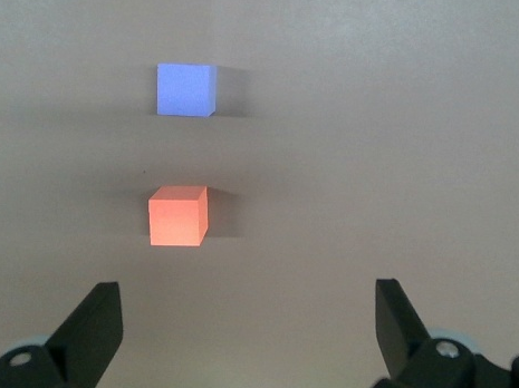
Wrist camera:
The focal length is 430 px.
[request] To set a cup down as far from the orange block seen at 179,216 as possible, which side of the image should it go on, left or right?
[reply] right
[request] If the arm reached for the image centre instead of the orange block seen at 179,216, which way would it need to shift to reach the orange block seen at 179,216, left or right?
[reply] left
